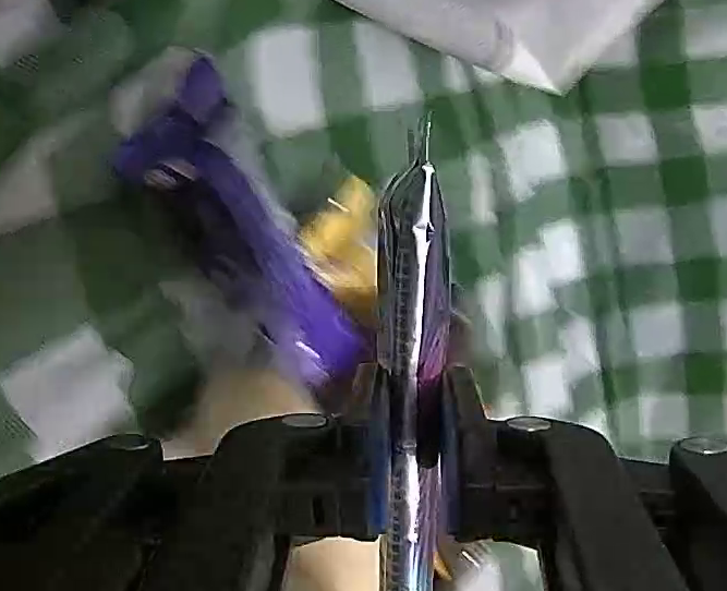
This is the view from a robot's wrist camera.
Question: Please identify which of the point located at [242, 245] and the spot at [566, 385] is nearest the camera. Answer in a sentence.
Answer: In the depth comparison of the point located at [242, 245] and the spot at [566, 385], the closer one is the point located at [242, 245].

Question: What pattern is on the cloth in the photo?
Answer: The cloth has a green and white checked pattern.

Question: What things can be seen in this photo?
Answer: A black gripper holding a shiny silvery packet, a blurry purple item, a blurry yellow item, something white at the top edge and a patterned cloth are in view.

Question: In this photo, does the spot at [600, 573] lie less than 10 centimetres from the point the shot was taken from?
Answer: yes

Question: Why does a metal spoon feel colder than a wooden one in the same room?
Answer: Metal conducts heat away from your hand faster than wood does, so it feels colder even at the same temperature.

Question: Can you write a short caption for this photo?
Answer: A robot-style gripper holds a shiny packet edge-on above a tablecloth with colourful items on it.

